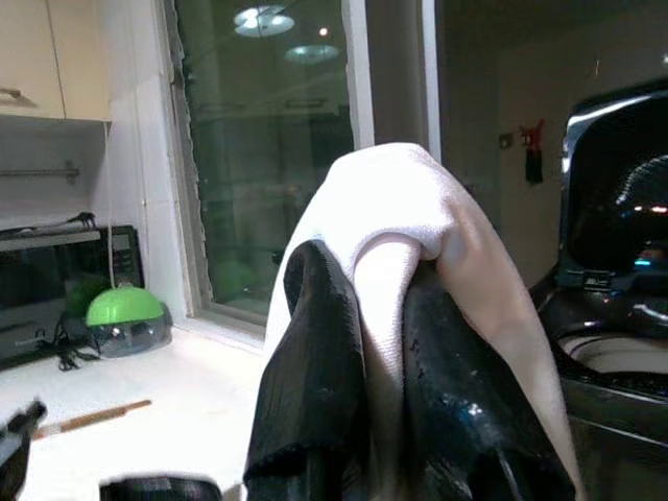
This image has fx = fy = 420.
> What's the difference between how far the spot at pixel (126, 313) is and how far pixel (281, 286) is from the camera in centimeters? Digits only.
87.8
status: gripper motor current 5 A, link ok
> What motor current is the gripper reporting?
The gripper is reporting a motor current of 5 A.
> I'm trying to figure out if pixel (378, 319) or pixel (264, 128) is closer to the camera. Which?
pixel (378, 319)
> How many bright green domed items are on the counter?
There is one bright green domed item on the counter.
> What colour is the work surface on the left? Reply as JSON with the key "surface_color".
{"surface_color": "white"}
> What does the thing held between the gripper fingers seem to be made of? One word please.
Fabric
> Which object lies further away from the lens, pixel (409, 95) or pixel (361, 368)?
pixel (409, 95)
